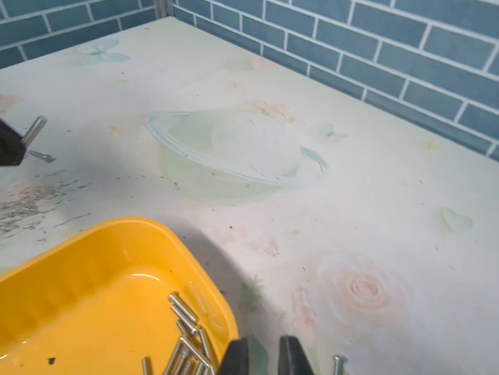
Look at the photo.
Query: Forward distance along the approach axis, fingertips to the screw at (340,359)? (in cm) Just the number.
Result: 10.5
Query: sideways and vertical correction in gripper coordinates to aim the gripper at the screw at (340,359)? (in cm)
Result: right by 7.0; down by 15.7
